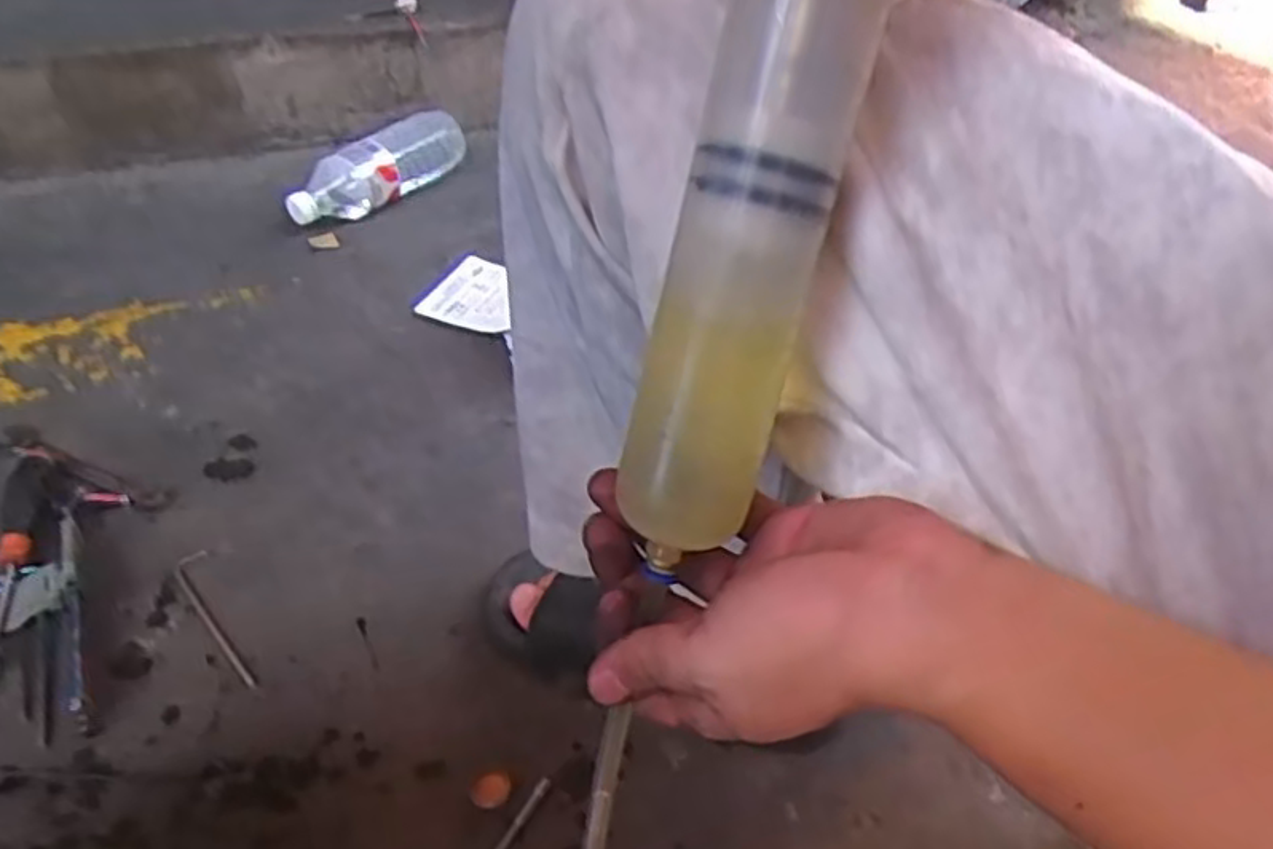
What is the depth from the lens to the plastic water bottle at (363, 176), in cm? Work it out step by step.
Opposite edges: (287, 215), (460, 128)
True span across the view: about 22.2 cm
Apparent span = sqrt((460 - 287)^2 + (215 - 128)^2) = 194 px
Focal length: about 950 px
Distance from the camera = focal length * true span / apparent span = 950 * 22.2 / 194 = 108.7 cm
